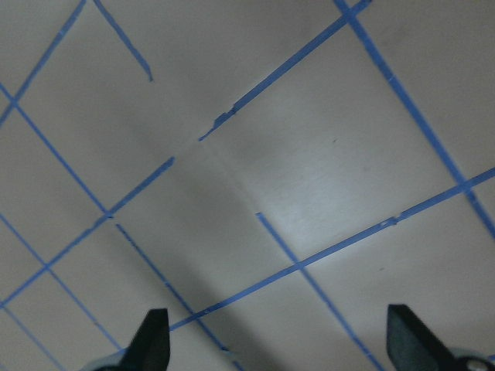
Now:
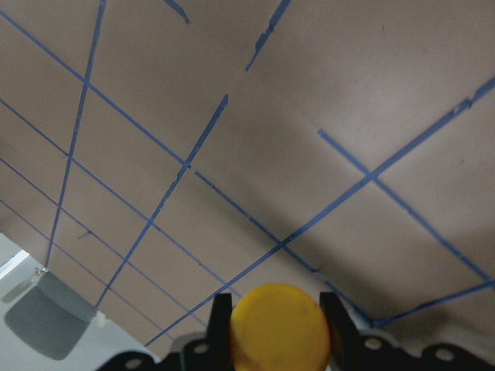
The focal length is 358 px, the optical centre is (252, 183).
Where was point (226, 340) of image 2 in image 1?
on the gripper
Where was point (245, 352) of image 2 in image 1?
out of view
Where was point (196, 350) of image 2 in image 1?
on the gripper
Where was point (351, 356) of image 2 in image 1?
on the gripper
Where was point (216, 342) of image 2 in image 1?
on the gripper
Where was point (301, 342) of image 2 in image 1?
out of view
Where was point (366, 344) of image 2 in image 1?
on the gripper
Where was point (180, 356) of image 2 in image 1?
on the gripper
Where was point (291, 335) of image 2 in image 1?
out of view
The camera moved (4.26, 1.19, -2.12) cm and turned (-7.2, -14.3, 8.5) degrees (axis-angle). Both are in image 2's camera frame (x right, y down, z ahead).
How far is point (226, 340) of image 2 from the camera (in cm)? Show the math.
Same point in image 1: it moves with the camera, so can't triangulate
Estimated depth ≈ 12.3 cm
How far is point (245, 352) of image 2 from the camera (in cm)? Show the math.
Same point in image 1: out of view, so can't triangulate
Estimated depth ≈ 12.5 cm
